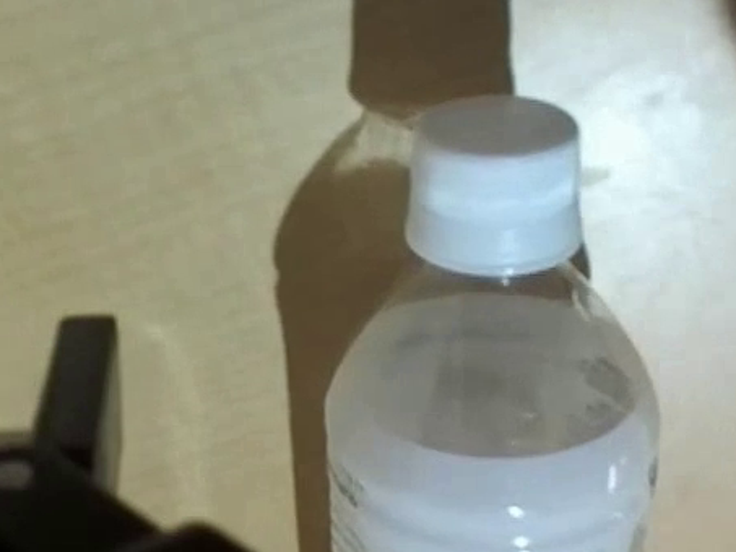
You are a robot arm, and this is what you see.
Operator: Tell me the distance between the camera and the spot at (220, 64). Measure in m. A rough figure will do.
Robot: Around 0.25 m.
Operator: Which of these two is further from the camera: the spot at (311, 471), the spot at (437, 31)?
Robot: The spot at (311, 471).
Operator: camera to the spot at (377, 382) distance pls
Measure in m. A rough figure will do.
Robot: Around 0.22 m.
Operator: Please report the distance between the lens and the spot at (28, 86). Measure in m. A rough figure will do.
Robot: Around 0.25 m.
Operator: Would you say the spot at (405, 531) or the spot at (98, 515) is farther from the camera?
Robot: The spot at (405, 531).
